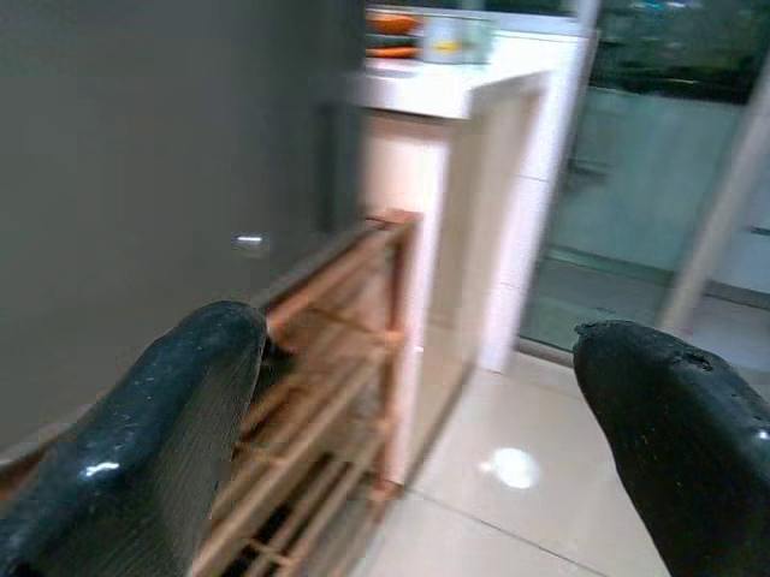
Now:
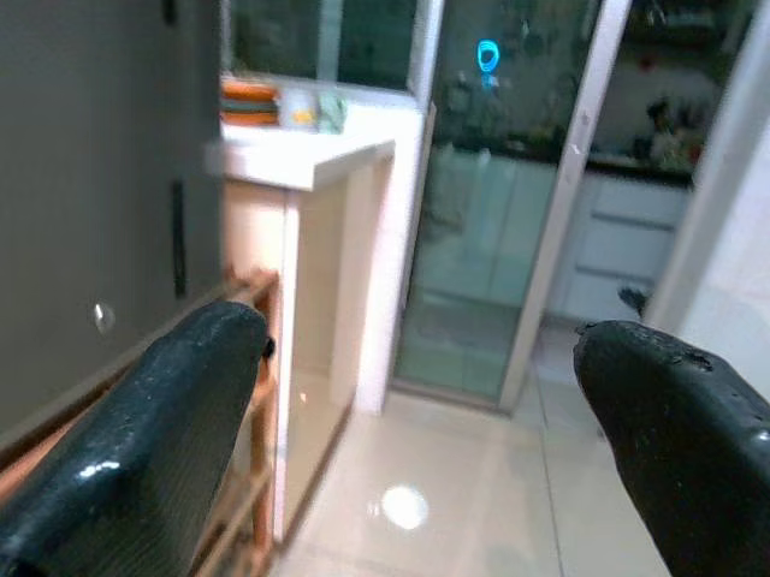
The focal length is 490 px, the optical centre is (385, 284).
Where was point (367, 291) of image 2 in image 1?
[498, 243]
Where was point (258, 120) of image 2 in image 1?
[399, 53]
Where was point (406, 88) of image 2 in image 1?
[562, 11]
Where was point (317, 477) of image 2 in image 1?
[433, 428]
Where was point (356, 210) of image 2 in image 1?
[497, 153]
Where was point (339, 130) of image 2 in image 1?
[486, 60]
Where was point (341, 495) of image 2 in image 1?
[457, 449]
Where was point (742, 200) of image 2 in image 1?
out of view
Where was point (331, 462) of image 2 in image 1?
[448, 415]
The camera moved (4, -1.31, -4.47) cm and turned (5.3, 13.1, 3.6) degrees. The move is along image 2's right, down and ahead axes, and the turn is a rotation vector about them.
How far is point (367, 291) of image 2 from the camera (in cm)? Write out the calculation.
In image 1: (498, 243)
Lens distortion: small
Corrected for the turn = (498, 243) rotated by (-5.3, -13.1, -3.6) degrees = (383, 286)
Disparity in x = 383 − 367 = 16 px
Pixels from centre = 383 − 385 = -2 px
Depth = (focal length × move right − pixels from centre × move ahead) ÷ disparity = (490 × 4 − (-2) × (-4.47)) ÷ 16 = (1960 − 8.94) ÷ 16 = 1951.06 ÷ 16 = 121.9 cm
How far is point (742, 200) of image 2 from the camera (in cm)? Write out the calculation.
In image 1: out of view, so can't triangulate
Depth by eye ≈ 95.7 cm
